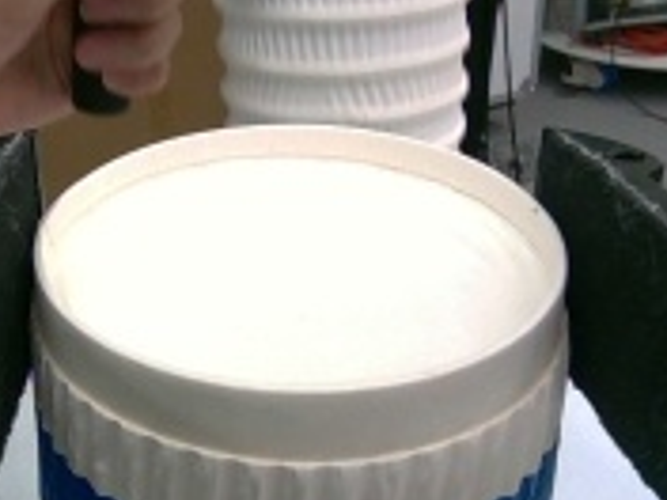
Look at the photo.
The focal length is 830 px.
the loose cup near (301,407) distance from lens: 73 mm
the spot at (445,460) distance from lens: 79 mm
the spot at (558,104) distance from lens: 2858 mm
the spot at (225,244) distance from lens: 97 mm
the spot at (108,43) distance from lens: 296 mm
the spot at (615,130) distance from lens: 2636 mm
